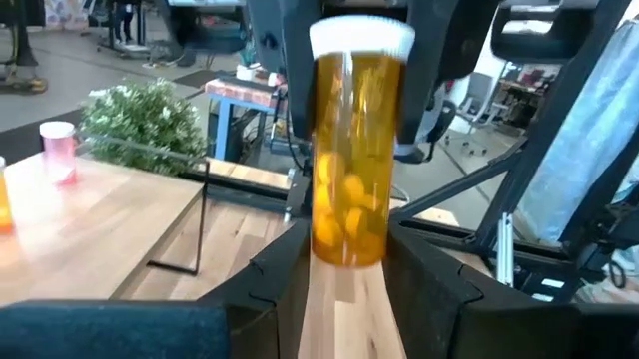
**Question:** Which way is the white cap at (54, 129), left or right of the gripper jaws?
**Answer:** left

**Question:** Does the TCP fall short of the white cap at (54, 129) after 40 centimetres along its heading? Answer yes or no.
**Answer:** no

